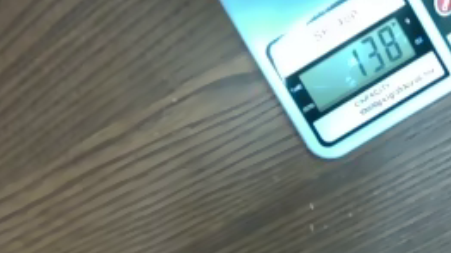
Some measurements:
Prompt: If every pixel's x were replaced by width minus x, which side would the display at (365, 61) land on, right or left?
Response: left

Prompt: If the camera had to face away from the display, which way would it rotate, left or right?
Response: left

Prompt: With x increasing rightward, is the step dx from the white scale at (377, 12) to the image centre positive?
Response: no

